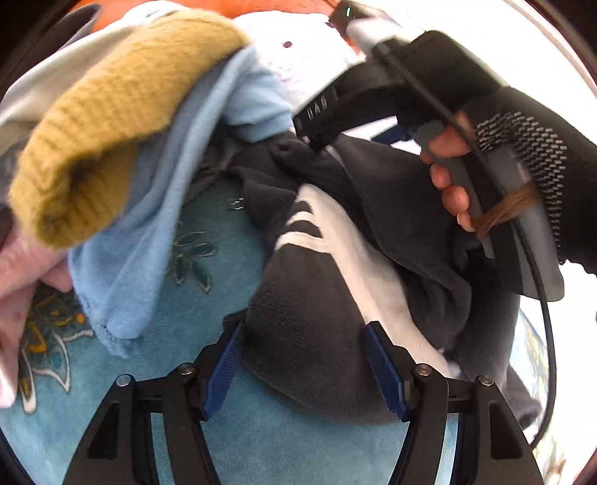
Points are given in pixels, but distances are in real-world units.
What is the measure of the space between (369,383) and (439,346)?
83 millimetres

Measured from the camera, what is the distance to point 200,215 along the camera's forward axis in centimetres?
18.8

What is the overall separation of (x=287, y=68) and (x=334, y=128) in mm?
441

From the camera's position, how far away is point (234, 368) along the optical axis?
0.296ft

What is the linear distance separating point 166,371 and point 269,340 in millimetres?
66

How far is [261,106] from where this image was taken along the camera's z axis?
0.636 feet

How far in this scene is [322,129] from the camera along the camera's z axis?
0.135 m

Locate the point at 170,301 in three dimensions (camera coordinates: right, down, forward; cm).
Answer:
(-8.6, 2.5, 12.9)

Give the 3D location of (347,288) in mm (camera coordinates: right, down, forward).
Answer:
(25, 14, 123)

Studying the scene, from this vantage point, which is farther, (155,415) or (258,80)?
(258,80)

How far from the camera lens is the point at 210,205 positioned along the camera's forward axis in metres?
0.200

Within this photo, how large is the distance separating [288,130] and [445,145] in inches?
7.52

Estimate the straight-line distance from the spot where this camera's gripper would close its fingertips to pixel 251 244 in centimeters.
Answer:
8.8

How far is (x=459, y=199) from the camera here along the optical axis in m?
0.098

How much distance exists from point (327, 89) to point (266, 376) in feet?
0.542

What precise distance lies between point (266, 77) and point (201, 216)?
17.0 cm

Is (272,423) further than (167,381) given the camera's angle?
Yes

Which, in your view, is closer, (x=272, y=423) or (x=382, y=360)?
(x=382, y=360)

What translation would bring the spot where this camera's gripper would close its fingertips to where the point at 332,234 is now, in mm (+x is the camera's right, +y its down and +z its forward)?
(19, -52, 10)

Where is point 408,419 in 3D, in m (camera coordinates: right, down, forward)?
(0.036, 0.053, 0.058)

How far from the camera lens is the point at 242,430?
0.098 metres

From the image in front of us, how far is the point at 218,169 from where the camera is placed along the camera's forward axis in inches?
8.81

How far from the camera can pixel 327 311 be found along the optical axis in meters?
0.107

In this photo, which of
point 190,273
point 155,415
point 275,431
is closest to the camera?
point 155,415

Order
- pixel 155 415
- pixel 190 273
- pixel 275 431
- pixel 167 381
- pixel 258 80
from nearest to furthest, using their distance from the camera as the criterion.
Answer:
pixel 167 381 → pixel 155 415 → pixel 275 431 → pixel 190 273 → pixel 258 80

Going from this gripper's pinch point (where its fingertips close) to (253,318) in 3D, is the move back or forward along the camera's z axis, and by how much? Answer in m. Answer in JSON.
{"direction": "back", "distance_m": 0.026}

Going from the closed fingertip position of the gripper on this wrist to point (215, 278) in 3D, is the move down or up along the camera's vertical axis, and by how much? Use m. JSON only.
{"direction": "up", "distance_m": 0.023}
